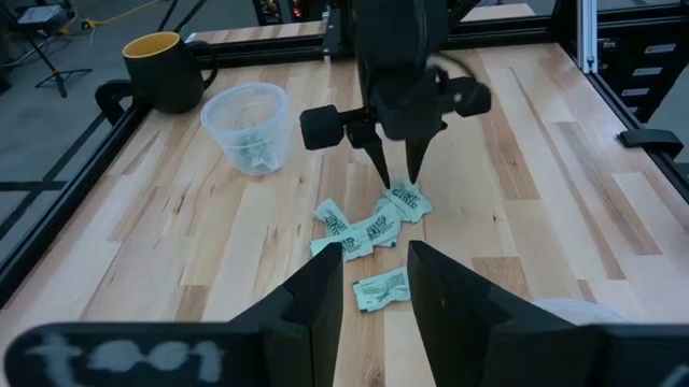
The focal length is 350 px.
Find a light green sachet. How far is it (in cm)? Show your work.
Pixel: (381, 289)
Edge pixels: (378, 275), (387, 304)
Size in the image = √((387 - 378)² + (304 - 275)²) = 30 px
Physical size ≈ 2.9 cm
Depth = focal length · physical size / size in the image = 350 · 2.9 / 30 = 33.8 cm
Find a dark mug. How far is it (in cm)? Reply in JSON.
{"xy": [168, 84], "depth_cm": 53.9}
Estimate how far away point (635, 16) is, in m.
0.61
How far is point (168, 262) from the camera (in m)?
0.38
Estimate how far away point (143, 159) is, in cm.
51.2
